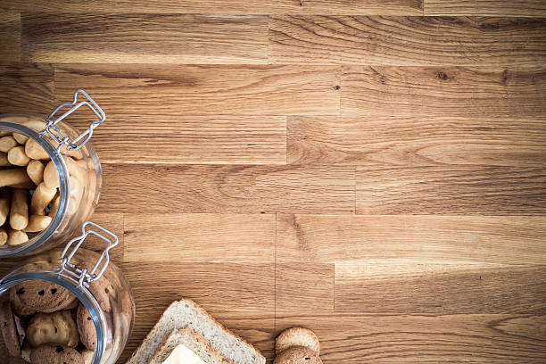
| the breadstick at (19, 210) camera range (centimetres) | 54.6 |
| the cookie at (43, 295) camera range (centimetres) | 55.6 |
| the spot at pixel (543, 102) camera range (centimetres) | 68.3 |
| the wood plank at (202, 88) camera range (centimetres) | 66.4 |
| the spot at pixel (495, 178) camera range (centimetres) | 67.9 |
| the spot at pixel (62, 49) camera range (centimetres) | 66.0 |
